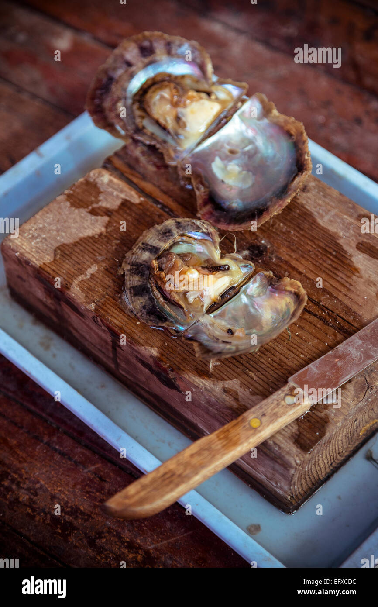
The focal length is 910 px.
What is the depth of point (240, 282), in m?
0.52
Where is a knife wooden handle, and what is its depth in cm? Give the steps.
Location: (206, 457)
Edge pixels: (113, 516), (308, 403)
Apparent size = √((308 - 113)² + (516 - 403)²) = 225 px
Real size ≈ 11.5 cm
Distance from the camera = focal length × real size / apparent size = 910 × 11.5 / 225 = 46.5 cm
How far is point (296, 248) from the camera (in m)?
0.55
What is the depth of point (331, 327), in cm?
52.6
